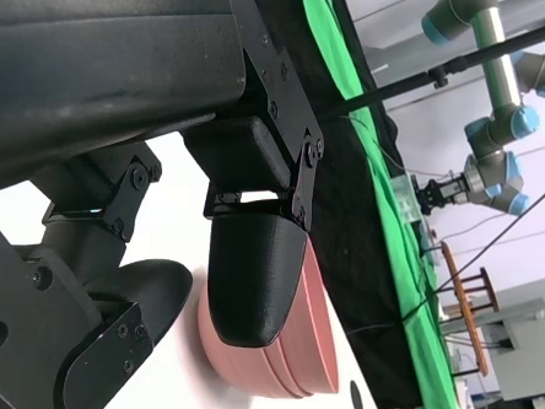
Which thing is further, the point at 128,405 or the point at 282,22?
the point at 282,22

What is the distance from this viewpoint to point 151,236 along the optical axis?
0.333 metres

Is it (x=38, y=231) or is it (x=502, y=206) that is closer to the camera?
(x=38, y=231)

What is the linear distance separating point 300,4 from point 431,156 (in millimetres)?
1414

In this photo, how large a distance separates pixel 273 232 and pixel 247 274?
0.014 metres

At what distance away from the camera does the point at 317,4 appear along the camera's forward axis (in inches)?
41.11

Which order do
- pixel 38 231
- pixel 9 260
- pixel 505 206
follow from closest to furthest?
pixel 9 260 < pixel 38 231 < pixel 505 206

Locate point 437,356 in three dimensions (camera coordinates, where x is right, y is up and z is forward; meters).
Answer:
(0.402, -0.373, 1.185)

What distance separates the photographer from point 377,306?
1.090 metres

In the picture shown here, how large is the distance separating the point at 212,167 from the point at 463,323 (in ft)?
5.568

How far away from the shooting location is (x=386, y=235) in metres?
1.037

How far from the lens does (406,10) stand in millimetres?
2151

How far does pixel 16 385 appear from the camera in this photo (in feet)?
0.262

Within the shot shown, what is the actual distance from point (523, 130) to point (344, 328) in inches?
27.34

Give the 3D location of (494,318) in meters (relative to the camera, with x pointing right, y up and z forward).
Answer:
(0.786, -0.407, 1.733)

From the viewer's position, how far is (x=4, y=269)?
0.078 metres

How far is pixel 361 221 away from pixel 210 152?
921 millimetres

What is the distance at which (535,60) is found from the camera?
1.731 m

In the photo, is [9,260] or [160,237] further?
[160,237]

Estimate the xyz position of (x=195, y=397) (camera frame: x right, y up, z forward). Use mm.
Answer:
(-52, -130, 320)

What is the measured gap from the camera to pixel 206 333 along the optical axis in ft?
1.068

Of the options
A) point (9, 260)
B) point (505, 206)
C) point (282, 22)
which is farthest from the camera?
point (505, 206)

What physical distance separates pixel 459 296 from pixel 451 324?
1.309ft
